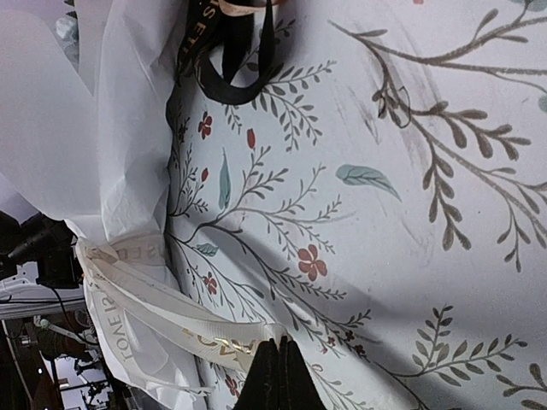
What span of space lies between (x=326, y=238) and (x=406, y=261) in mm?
32

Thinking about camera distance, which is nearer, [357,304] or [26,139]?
[357,304]

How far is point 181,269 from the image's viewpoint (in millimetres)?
208

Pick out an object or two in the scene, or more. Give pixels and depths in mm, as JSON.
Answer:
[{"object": "black ribbon", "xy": [235, 47], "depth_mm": 136}]

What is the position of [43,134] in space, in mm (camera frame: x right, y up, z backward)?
(-143, 42, -137)

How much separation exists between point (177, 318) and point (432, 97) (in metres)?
0.146

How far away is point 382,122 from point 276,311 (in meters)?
0.091

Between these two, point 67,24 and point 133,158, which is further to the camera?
point 67,24

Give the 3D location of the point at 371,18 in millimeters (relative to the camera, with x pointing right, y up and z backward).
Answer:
(32, 61, -80)

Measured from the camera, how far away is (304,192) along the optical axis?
0.109 metres

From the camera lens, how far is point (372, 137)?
8.6 centimetres

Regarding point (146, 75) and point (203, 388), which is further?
point (203, 388)

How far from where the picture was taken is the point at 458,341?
66 mm

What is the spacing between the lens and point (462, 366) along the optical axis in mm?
64

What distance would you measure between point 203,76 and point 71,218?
0.434 ft

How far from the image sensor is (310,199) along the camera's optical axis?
0.107 metres

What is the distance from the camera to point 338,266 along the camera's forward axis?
0.324ft

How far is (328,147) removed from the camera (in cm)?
9.9
